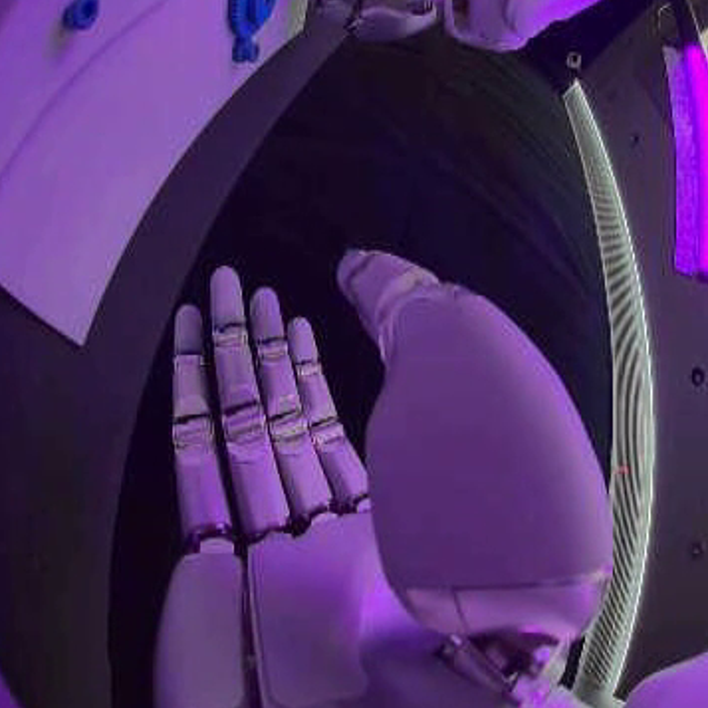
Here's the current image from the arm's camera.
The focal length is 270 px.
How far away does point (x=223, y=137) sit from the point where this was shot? 23.8 cm
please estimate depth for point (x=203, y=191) 25.2 cm
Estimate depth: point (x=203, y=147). 21.1 cm
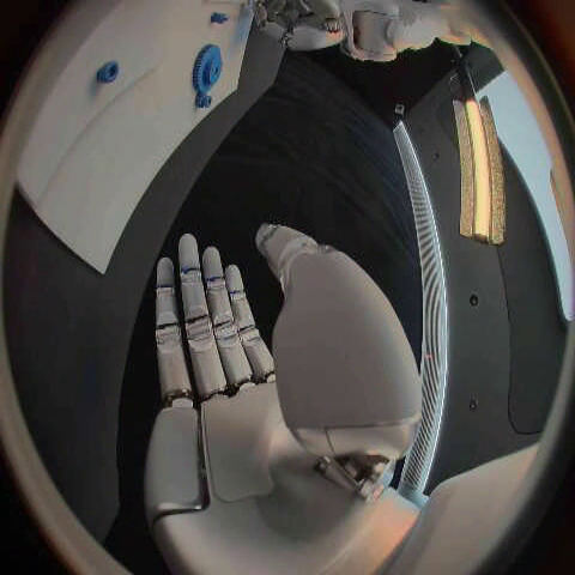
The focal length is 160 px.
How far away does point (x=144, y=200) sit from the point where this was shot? 15.8 cm
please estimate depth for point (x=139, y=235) 17.5 cm
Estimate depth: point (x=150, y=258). 22.9 cm
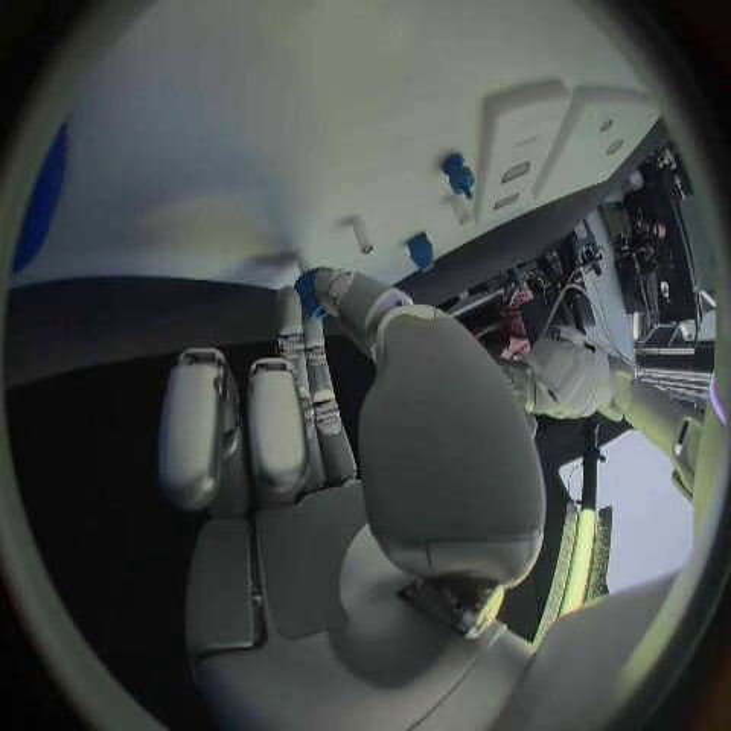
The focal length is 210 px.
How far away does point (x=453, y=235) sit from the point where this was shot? 18.1 cm
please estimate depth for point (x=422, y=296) 38.5 cm
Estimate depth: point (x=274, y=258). 11.7 cm
